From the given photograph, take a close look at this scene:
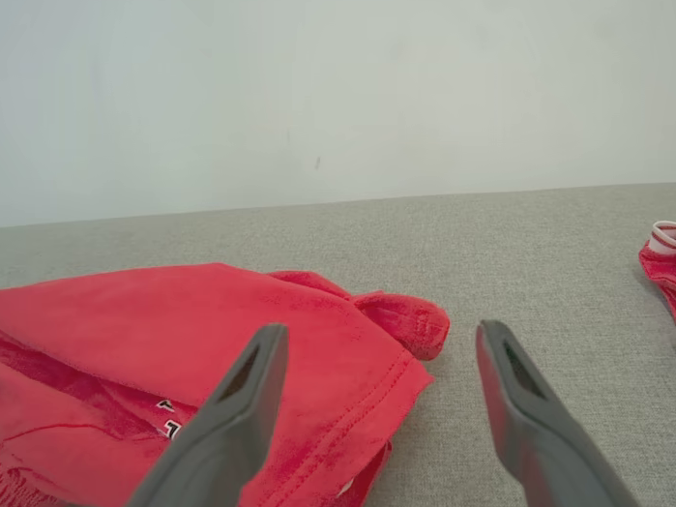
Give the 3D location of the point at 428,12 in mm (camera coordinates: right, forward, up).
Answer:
(103, 561, 266)

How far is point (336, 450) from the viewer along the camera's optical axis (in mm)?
164

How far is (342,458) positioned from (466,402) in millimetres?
89

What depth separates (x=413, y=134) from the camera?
2.034 feet

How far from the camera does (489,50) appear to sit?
0.563 metres

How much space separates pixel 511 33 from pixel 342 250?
1.155ft

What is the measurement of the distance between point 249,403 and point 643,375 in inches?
8.69

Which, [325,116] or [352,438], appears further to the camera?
[325,116]

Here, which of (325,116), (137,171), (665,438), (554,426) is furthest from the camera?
(137,171)

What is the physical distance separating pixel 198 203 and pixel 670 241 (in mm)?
599

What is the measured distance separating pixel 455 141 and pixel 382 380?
0.487m

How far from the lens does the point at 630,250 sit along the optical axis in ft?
1.066

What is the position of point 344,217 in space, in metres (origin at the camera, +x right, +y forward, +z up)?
(0.007, 0.450, 0.033)

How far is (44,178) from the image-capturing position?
0.743m

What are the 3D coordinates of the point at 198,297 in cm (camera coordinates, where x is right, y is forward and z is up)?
(-7.0, 25.1, -2.3)

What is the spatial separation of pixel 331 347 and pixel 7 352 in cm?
18.6

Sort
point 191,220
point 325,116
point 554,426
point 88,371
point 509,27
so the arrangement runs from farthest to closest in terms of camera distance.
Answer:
point 325,116 > point 509,27 > point 191,220 > point 88,371 > point 554,426

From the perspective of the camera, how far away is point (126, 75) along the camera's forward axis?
2.157 ft

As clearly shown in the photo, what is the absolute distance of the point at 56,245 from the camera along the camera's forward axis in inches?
19.17

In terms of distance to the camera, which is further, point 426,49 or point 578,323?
point 426,49

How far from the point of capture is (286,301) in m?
0.230

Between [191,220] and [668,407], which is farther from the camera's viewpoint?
[191,220]

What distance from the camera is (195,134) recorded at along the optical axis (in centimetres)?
67.3
